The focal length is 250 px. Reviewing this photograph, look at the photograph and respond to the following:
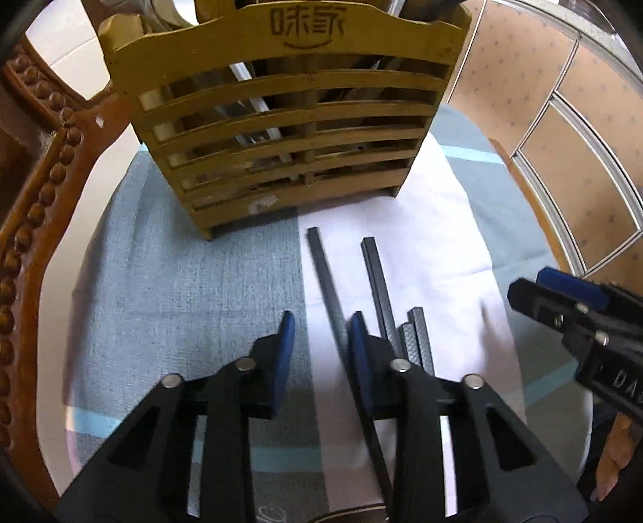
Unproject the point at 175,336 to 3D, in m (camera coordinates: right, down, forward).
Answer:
(-0.092, 0.051, 0.129)

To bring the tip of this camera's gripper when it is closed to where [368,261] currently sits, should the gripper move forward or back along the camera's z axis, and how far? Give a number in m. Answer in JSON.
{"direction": "forward", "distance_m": 0.025}

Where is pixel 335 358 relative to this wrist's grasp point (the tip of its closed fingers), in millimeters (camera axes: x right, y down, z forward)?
(8, 23, 1)

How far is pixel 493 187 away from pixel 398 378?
0.217m

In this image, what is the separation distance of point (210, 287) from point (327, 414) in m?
0.105

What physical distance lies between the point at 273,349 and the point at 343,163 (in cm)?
11.3

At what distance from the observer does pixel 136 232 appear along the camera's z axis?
152 millimetres

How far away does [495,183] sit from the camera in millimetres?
196

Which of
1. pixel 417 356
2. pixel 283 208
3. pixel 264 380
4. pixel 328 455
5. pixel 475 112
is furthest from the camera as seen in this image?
pixel 475 112

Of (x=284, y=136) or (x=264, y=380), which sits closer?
(x=264, y=380)

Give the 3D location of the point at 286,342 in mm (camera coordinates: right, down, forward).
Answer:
(-15, 36, 98)

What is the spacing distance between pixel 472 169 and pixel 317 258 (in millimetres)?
181

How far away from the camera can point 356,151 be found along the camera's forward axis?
14.5 cm

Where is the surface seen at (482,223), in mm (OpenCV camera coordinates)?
(134, -27, 176)

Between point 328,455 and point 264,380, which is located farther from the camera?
point 328,455

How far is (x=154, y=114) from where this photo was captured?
0.073 m

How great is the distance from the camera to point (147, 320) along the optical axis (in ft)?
0.424

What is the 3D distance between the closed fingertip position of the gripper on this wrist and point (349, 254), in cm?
5.1

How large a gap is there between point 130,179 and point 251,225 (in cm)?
14.3

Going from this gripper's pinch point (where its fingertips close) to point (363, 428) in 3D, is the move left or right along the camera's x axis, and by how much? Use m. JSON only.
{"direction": "right", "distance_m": 0.023}

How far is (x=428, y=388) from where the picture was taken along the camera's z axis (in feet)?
0.199

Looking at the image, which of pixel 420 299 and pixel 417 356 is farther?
pixel 420 299

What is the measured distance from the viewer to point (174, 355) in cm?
12.3

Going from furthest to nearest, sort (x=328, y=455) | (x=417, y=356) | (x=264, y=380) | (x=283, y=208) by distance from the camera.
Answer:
(x=283, y=208) > (x=417, y=356) > (x=328, y=455) > (x=264, y=380)

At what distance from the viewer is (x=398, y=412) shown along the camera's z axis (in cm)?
6.0

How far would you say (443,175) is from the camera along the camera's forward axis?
197 mm
